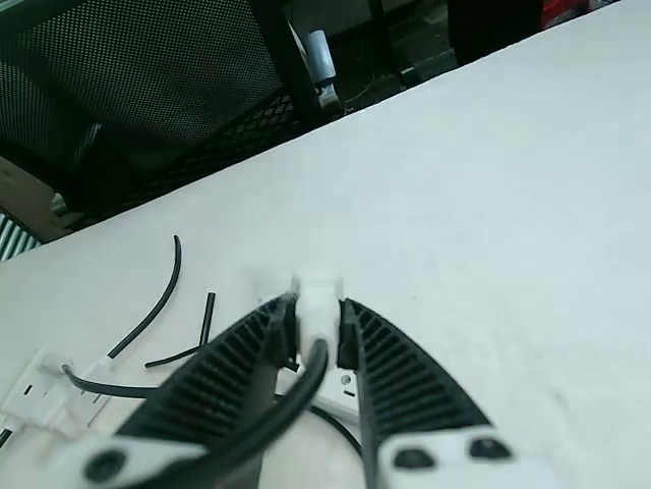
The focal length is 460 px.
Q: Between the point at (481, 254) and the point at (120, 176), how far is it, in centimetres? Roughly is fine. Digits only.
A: 63
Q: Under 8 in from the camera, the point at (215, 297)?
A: no
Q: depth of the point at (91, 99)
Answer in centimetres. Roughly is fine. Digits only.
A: 62
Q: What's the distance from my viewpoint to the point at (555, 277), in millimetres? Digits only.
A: 264
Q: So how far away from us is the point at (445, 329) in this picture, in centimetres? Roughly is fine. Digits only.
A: 27
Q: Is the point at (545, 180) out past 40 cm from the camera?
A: no
